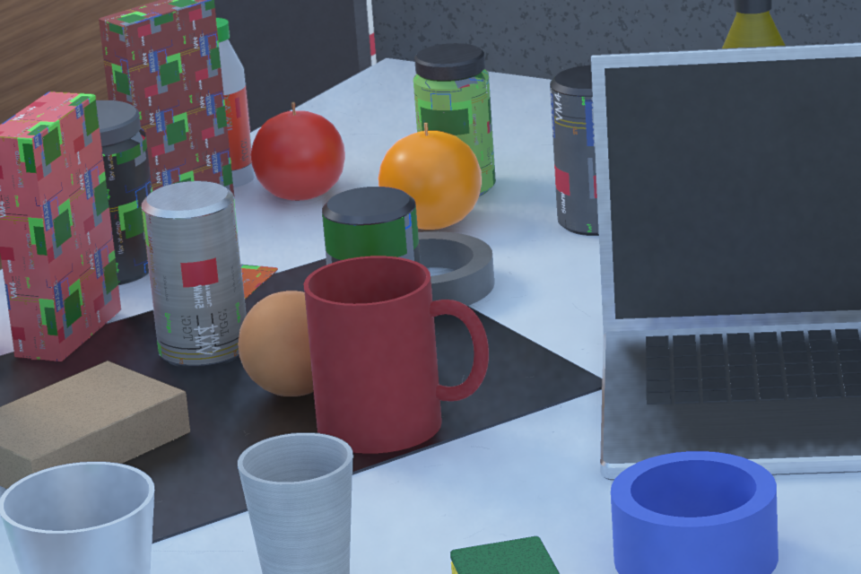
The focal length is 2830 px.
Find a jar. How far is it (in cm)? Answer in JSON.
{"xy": [456, 100], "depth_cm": 227.9}
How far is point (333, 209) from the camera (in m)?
1.973
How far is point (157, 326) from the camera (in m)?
2.043
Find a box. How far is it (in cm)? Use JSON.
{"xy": [56, 227], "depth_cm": 204.2}
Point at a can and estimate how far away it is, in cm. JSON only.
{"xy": [195, 273], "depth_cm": 200.6}
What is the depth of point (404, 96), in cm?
257.2
